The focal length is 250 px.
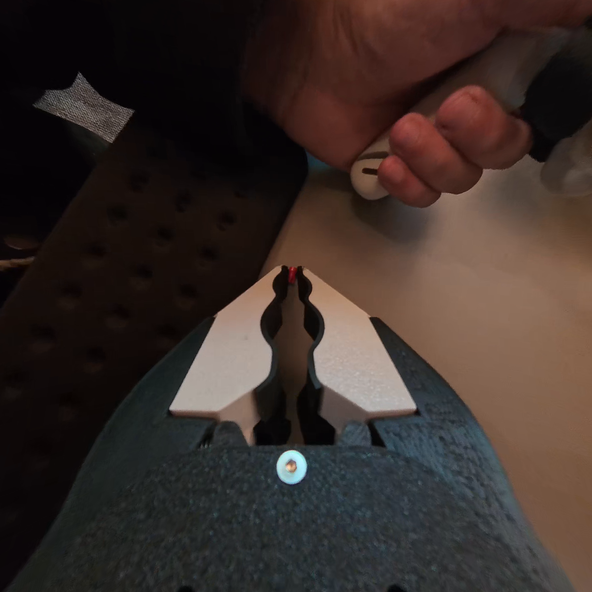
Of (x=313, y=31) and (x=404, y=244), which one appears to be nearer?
(x=313, y=31)

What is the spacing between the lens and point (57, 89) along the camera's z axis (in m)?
0.164

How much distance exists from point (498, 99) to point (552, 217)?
0.147 metres

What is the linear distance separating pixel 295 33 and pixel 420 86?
60 millimetres

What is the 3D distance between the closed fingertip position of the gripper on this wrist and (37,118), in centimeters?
21.4

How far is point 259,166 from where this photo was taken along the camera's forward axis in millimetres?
147

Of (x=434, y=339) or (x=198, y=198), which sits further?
(x=434, y=339)

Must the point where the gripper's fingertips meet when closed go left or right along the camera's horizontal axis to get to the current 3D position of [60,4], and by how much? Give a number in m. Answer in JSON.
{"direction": "left", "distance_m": 0.098}

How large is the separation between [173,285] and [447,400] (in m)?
0.124

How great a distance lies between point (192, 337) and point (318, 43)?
13.1cm

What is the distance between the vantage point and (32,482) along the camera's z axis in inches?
4.16

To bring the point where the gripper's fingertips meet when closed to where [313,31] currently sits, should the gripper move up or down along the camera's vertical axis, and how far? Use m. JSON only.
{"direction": "up", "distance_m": 0.094}

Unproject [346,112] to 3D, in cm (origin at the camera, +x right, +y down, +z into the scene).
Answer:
(2.5, -9.1, 12.3)

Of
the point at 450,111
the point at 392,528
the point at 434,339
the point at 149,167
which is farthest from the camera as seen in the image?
the point at 434,339

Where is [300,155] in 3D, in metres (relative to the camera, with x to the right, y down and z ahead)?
(0.003, -0.091, 0.161)

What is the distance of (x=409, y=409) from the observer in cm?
6.4

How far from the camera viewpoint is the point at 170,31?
3.81 inches

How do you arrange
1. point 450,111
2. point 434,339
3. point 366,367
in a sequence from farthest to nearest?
point 434,339 → point 450,111 → point 366,367

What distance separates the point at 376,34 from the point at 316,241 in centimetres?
9.4

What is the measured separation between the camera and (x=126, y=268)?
12.3 centimetres

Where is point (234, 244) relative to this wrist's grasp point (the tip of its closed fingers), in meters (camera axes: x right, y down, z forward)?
(-0.033, -0.013, -0.015)

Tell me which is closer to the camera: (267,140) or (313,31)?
(313,31)

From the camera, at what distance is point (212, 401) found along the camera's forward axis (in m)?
0.066

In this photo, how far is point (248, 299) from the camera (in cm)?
10.5

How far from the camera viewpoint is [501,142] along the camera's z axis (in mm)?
105

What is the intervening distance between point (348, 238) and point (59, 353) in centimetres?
16.4

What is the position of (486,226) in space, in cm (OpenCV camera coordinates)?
(13.9, -5.0, 18.0)
